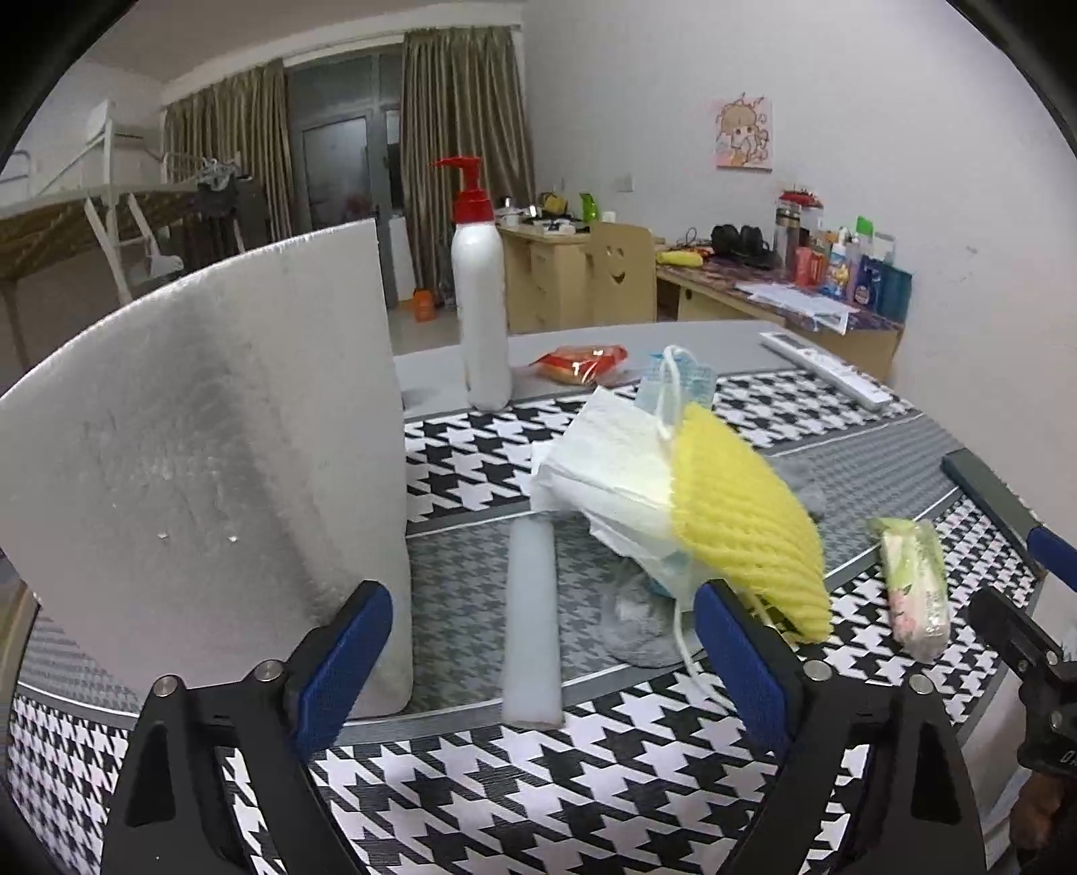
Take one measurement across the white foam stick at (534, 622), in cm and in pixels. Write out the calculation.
Physical span: about 2.2 cm
Endpoints: (506, 622), (557, 622)
Span in pixels = 557 - 506 = 51 px
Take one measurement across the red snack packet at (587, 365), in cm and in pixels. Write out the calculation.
Physical span: about 7.4 cm
Endpoints: (536, 367), (618, 364)
Span in pixels = sqrt((618 - 536)^2 + (367 - 364)^2) = 82 px
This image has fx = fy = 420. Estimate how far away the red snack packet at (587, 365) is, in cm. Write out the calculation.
Depth = focal length * physical span / span in pixels = 420 * 7.4 / 82 = 37.9 cm
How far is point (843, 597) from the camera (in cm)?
17.1
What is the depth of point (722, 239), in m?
1.10
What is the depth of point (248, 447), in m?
0.07
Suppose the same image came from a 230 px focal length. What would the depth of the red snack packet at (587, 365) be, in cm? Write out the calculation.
Depth = focal length * physical span / span in pixels = 230 * 7.4 / 82 = 20.8 cm
